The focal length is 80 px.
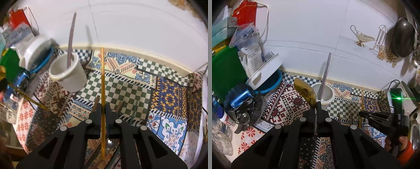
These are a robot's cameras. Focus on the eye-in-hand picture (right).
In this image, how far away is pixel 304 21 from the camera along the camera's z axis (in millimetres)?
246

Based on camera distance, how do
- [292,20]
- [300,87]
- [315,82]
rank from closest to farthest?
[300,87] → [292,20] → [315,82]

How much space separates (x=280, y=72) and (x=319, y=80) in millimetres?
204

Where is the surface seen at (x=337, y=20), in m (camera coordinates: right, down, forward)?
(0.082, -0.248, 0.231)

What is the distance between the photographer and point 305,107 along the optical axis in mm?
318

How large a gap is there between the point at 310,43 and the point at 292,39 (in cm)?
8.6

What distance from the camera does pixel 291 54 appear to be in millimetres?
357

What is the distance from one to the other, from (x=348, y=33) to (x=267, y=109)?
1.486 feet

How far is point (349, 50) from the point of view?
0.314m

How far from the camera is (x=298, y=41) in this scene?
0.310 meters

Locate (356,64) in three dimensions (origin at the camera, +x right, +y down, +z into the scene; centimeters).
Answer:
(19.7, -9.7, 35.2)

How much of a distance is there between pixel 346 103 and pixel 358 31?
337 mm

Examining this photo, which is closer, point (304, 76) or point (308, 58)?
point (308, 58)

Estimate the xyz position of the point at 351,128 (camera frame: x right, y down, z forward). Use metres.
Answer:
(0.034, 0.044, 0.063)

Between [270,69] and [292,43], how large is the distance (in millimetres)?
164

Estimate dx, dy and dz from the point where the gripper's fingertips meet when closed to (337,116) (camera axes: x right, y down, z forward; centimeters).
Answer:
(9.0, 10.5, 17.8)

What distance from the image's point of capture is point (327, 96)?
300 millimetres

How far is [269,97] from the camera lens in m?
0.311

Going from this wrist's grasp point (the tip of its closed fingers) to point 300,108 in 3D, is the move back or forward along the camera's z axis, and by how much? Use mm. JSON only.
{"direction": "forward", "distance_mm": 179}

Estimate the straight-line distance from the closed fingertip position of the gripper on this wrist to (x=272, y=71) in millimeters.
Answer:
197

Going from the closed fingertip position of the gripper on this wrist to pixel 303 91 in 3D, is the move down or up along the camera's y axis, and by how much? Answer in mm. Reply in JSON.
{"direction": "up", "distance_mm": 25}

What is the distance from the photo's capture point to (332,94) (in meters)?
0.274

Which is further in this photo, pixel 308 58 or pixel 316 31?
pixel 308 58

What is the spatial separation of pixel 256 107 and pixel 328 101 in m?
0.267

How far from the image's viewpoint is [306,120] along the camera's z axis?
0.079 m

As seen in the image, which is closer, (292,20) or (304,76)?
(292,20)

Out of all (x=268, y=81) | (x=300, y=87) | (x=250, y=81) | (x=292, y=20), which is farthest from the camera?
(x=268, y=81)
